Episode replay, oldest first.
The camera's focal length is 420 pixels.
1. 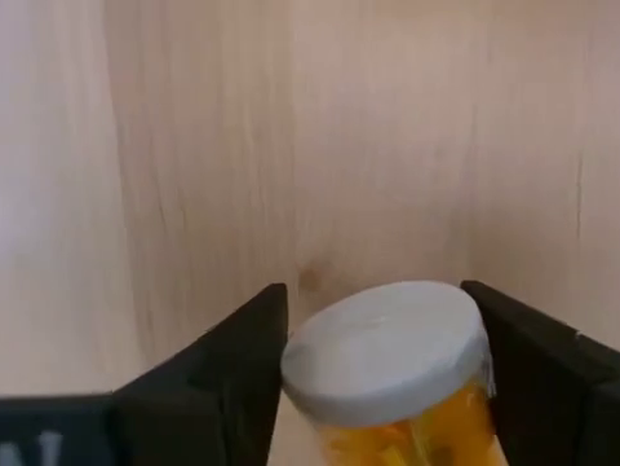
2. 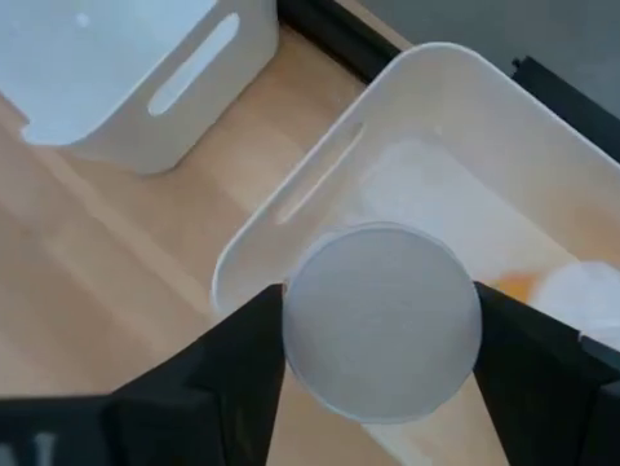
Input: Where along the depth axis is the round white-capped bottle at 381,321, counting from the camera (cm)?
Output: 9.3 cm
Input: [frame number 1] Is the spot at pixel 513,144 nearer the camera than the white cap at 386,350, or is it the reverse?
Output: The white cap at 386,350
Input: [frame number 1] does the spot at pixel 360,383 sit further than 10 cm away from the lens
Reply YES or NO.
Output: NO
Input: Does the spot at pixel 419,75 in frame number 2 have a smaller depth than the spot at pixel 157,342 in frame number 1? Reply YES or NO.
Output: NO
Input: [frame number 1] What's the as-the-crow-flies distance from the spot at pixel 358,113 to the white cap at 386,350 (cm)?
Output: 6.0 cm
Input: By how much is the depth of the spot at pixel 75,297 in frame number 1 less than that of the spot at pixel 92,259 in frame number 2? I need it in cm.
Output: 12.2 cm
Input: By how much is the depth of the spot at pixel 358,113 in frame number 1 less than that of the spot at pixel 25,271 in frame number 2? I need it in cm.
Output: 13.9 cm
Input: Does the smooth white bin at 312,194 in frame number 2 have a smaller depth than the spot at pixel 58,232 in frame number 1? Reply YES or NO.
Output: NO
